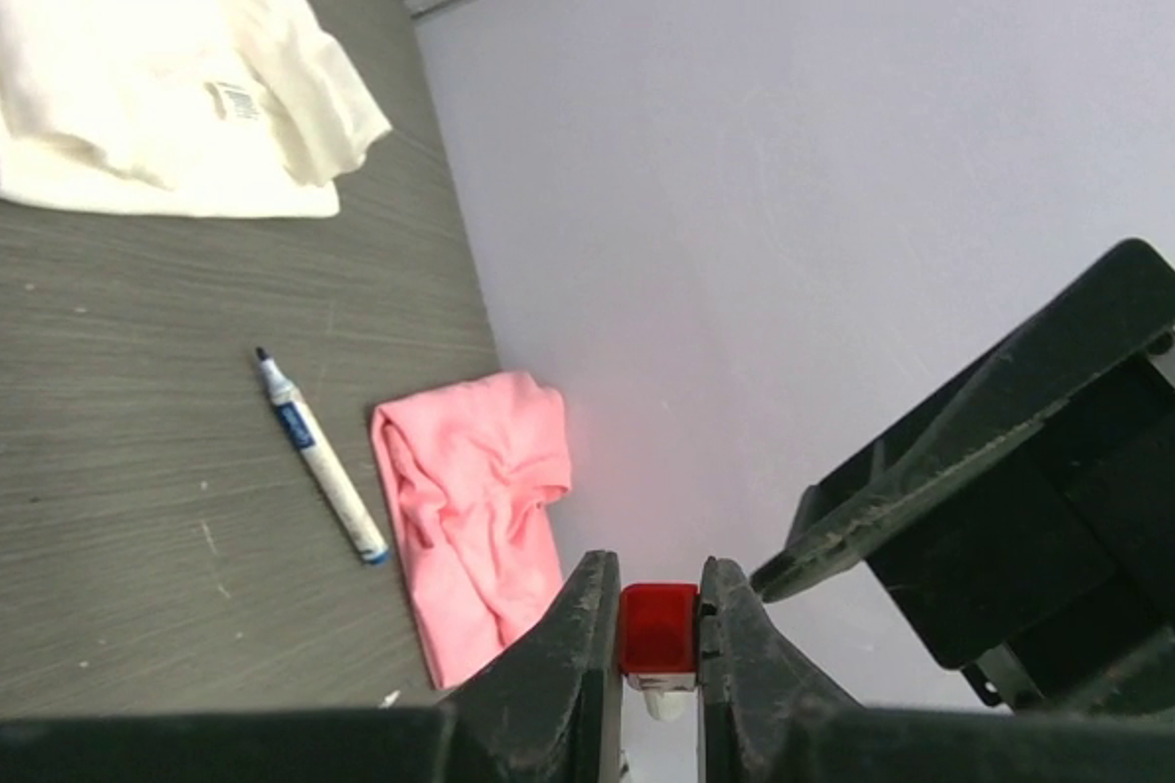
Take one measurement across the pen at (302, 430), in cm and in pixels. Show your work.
Actual span ≈ 13.7 cm
Opposite edges: (256, 348), (378, 562)
Span in pixels = √((378 − 256)² + (562 − 348)²) = 246 px
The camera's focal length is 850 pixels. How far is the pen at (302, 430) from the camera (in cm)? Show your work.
Distance from the camera = focal length × actual span ÷ span in pixels = 850 × 13.7 ÷ 246 = 47.3 cm
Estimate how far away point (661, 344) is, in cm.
76.4
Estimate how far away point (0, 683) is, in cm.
29.3
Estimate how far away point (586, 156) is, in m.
0.765
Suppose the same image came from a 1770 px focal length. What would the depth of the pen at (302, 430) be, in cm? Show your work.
Distance from the camera = focal length × actual span ÷ span in pixels = 1770 × 13.7 ÷ 246 = 98.6 cm
